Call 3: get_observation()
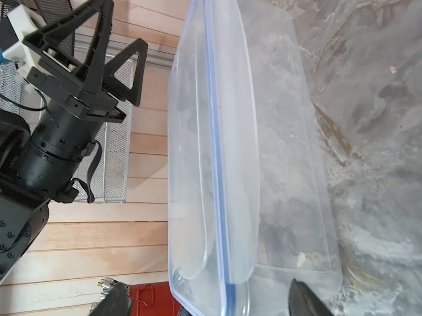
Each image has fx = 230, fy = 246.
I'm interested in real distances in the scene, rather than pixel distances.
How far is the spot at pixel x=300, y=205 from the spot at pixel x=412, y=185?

Measured in 3D, the distance from the spot at pixel x=300, y=205 to the spot at pixel x=412, y=185 is 8.2 centimetres.

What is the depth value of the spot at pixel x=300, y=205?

The spot at pixel x=300, y=205 is at a depth of 18.8 centimetres.

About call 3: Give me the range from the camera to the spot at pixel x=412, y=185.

From the lens, the spot at pixel x=412, y=185 is about 11.5 centimetres away.

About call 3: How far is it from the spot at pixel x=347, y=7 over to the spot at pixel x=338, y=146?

The distance separating the spot at pixel x=347, y=7 and the spot at pixel x=338, y=146 is roughly 8.7 centimetres.

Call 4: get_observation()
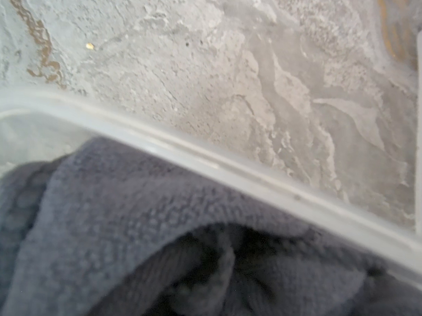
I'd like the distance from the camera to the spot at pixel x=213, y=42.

The z-distance from the camera to the spot at pixel x=213, y=42 is 12.3 centimetres.

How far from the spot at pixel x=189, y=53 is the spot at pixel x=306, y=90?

The real-world distance between the spot at pixel x=306, y=90 and the spot at pixel x=189, y=53 is approximately 6.3 centimetres.

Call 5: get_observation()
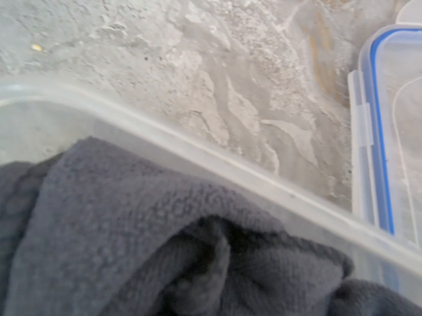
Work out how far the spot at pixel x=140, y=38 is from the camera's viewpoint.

The camera sees the spot at pixel x=140, y=38 at a depth of 13.0 centimetres.

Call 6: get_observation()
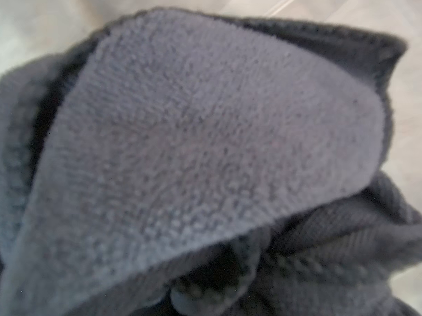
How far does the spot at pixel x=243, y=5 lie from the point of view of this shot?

The distance between the lens and the spot at pixel x=243, y=5 is 8.5 centimetres.

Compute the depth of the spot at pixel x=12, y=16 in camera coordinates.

The spot at pixel x=12, y=16 is at a depth of 9.3 centimetres.

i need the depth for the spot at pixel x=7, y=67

The camera's distance to the spot at pixel x=7, y=67 comes out to 9.6 centimetres.

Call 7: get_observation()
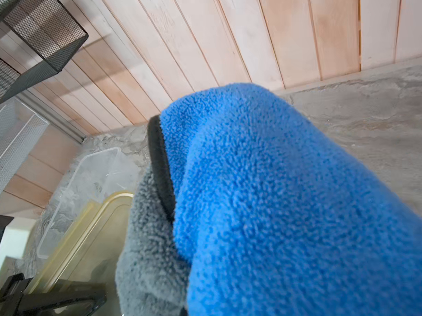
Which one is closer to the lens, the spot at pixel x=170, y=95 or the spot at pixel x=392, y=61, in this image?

In this photo, of the spot at pixel x=170, y=95 and the spot at pixel x=392, y=61, the one closer to the camera is the spot at pixel x=392, y=61.

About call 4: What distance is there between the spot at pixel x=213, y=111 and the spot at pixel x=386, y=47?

Straight-line distance, the spot at pixel x=213, y=111 to the spot at pixel x=386, y=47: 8.7 centimetres.

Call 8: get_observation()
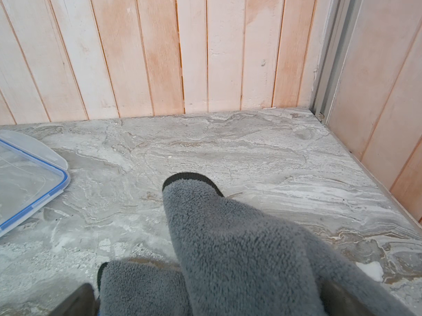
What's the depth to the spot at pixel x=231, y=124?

Looking through the camera, the spot at pixel x=231, y=124 is about 42.6 centimetres away.

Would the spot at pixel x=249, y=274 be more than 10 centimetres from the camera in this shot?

no

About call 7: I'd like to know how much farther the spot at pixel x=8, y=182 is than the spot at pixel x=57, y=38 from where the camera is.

From the viewpoint, the spot at pixel x=8, y=182 is farther than the spot at pixel x=57, y=38 by approximately 20.8 centimetres.

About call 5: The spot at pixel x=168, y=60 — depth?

The range from the camera to the spot at pixel x=168, y=60 is 13.0 centimetres.

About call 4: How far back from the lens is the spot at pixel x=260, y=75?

The spot at pixel x=260, y=75 appears at a camera distance of 11.9 centimetres.

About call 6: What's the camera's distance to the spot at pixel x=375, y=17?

The scene depth at the spot at pixel x=375, y=17 is 8.2 centimetres.

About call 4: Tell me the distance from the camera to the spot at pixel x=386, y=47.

The spot at pixel x=386, y=47 appears at a camera distance of 11.2 centimetres.

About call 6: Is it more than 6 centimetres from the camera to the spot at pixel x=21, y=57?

yes

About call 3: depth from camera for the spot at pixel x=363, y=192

Relative to the camera, the spot at pixel x=363, y=192 sits at a depth of 13.9 centimetres.

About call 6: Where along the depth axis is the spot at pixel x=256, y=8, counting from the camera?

The distance from the camera to the spot at pixel x=256, y=8 is 8.5 centimetres.

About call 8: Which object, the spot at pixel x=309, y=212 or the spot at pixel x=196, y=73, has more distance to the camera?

Checking the spot at pixel x=309, y=212 against the spot at pixel x=196, y=73, the farther from the camera turns out to be the spot at pixel x=196, y=73.

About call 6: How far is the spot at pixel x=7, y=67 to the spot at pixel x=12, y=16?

The estimated distance from the spot at pixel x=12, y=16 to the spot at pixel x=7, y=67 is 1.9 centimetres.

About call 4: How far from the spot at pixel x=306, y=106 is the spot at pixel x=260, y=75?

The spot at pixel x=306, y=106 lies at a distance from the spot at pixel x=260, y=75 of about 2.7 centimetres.

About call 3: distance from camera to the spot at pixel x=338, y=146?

Measured from the camera, the spot at pixel x=338, y=146 is 15.8 centimetres away.

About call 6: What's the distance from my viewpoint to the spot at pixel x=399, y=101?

The spot at pixel x=399, y=101 has a depth from the camera of 8.6 centimetres.

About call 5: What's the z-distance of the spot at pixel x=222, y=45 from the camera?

The spot at pixel x=222, y=45 sits 13.4 centimetres from the camera.

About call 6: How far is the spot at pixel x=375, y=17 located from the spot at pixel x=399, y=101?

Straight-line distance, the spot at pixel x=375, y=17 to the spot at pixel x=399, y=101: 2.9 centimetres.

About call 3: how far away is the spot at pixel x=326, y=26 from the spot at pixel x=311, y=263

The spot at pixel x=326, y=26 lies at a distance from the spot at pixel x=311, y=263 of about 16.6 centimetres.

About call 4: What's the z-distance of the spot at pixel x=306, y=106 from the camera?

The spot at pixel x=306, y=106 appears at a camera distance of 11.5 centimetres.

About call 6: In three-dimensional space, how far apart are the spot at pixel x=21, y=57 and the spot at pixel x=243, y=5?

From the spot at pixel x=21, y=57 to the spot at pixel x=243, y=5 it is 9.0 centimetres.

